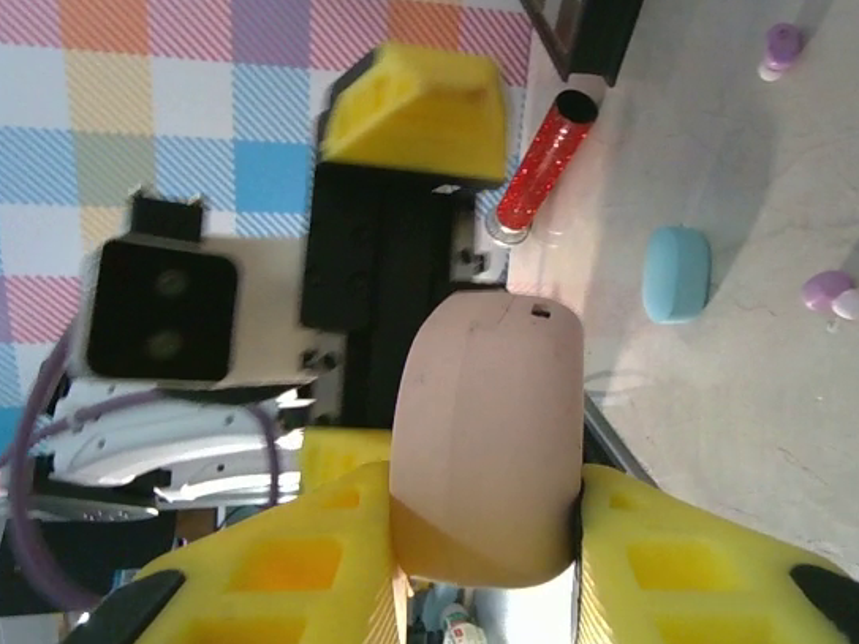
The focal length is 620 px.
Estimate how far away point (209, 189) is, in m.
0.745
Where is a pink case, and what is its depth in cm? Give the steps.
Pixel: (484, 426)
Edge pixels: (480, 588), (493, 290)
Size in the image = √((493 − 480)² + (588 − 290)²) = 298 px
Actual size ≈ 4.4 cm
Distance from the camera = focal length × actual size / size in the image = 620 × 4.4 / 298 = 9.2 cm
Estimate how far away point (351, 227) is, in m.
0.204
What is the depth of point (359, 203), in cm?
20.3
